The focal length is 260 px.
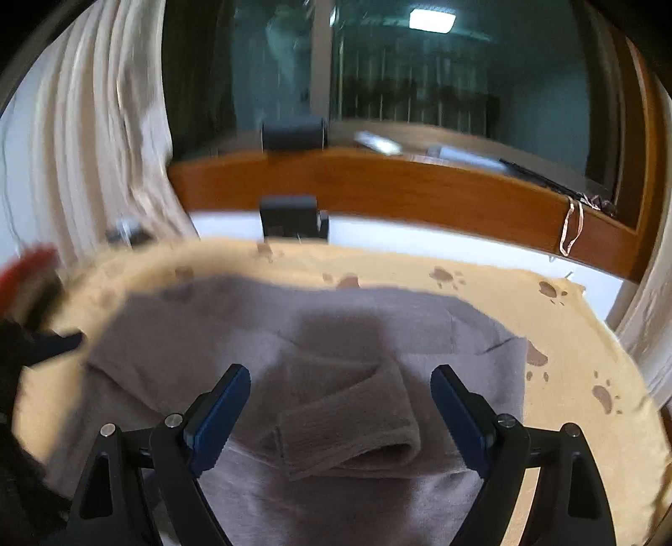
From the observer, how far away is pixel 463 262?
1.327 ft

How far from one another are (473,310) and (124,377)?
347mm

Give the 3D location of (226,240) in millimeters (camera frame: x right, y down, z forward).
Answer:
(-222, -107, 465)

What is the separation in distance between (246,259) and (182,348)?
22.1cm

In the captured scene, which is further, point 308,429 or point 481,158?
point 481,158

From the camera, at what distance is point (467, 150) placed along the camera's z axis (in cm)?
38.0

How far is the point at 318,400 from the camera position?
172mm

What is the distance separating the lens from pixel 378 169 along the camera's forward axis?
0.363m

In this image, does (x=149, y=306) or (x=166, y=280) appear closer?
(x=149, y=306)

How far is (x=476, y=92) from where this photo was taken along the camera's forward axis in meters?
1.267

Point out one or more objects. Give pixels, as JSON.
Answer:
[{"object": "yellow paw-print blanket", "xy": [567, 336]}]

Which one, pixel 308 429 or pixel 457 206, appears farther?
pixel 457 206

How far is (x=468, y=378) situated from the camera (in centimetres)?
18.7

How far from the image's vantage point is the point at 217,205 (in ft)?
1.511

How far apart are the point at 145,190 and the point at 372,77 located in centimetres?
180.6

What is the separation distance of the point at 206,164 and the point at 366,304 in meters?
0.420

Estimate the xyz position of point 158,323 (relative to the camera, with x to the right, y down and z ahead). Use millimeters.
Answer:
(-191, 31, 224)

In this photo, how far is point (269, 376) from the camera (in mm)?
188
